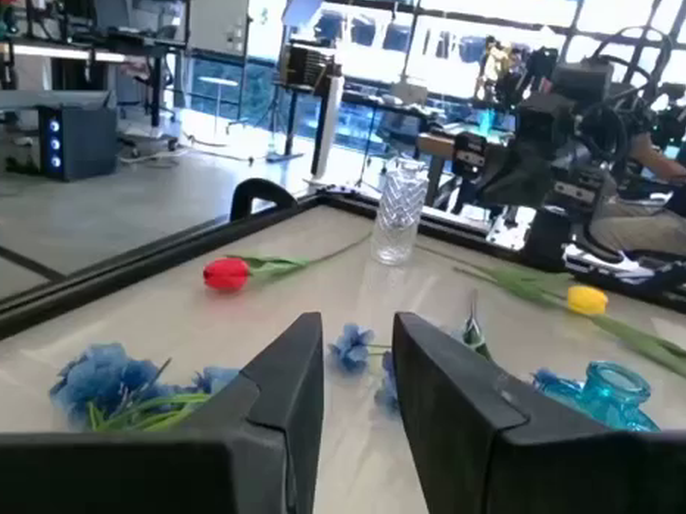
The blue blossom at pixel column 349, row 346 is not as close as the blue vase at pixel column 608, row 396 to which side edge of the photo, right or left?
A) left B) right
B)
From the camera's perspective, if the gripper moves sideways to knock the blue vase aside, is the gripper side closest to the blue vase its left or right?
A) right B) left
A)
A laser rangefinder at the camera fires one pulse that strikes both the blue blossom and the blue vase. Does the reflection off the blue blossom come back earlier?
A) no B) yes
A)
